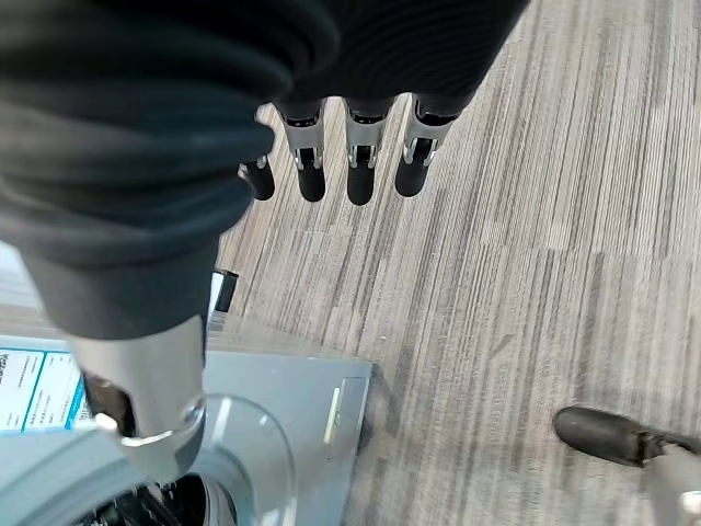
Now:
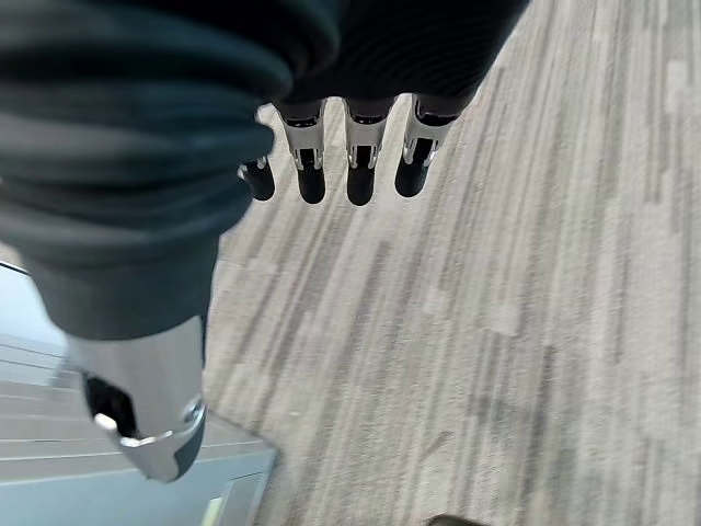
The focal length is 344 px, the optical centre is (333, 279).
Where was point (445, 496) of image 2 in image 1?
[512, 383]
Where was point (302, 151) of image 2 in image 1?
on the gripper
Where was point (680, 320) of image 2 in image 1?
out of view
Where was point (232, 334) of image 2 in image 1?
[326, 285]
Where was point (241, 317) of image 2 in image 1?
[330, 271]
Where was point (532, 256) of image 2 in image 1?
[580, 177]
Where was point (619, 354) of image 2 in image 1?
[666, 250]
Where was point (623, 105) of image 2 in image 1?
[663, 13]
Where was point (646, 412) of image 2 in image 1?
[693, 297]
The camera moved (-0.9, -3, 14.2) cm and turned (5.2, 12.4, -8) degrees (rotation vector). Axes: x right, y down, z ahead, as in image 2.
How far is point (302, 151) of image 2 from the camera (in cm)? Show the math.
Same point in image 1: it moves with the camera, so can't triangulate
Estimated depth ≈ 14.3 cm
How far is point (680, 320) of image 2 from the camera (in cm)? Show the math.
Same point in image 1: out of view, so can't triangulate
Estimated depth ≈ 45.1 cm
